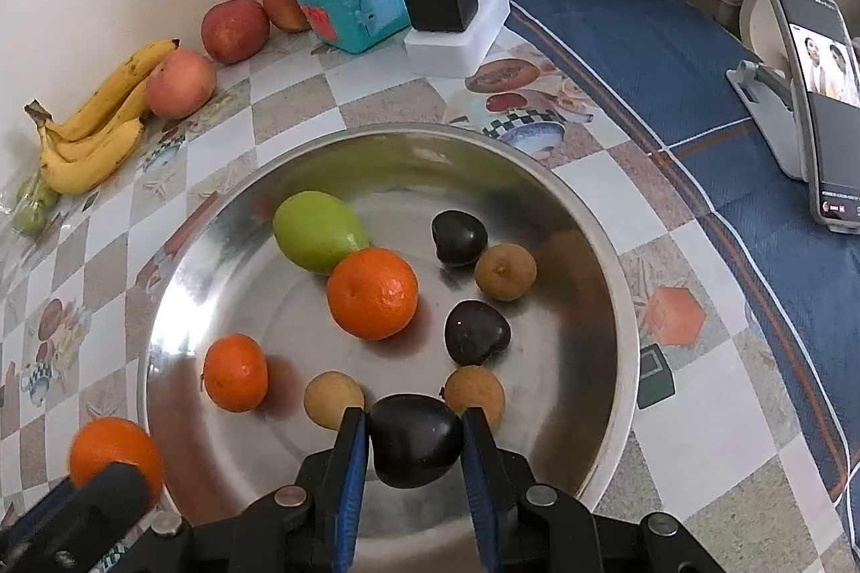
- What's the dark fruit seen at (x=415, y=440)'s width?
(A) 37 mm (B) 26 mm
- (B)
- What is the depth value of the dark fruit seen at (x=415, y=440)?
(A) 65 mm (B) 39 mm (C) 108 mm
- (C)
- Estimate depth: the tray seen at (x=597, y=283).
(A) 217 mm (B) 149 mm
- (B)
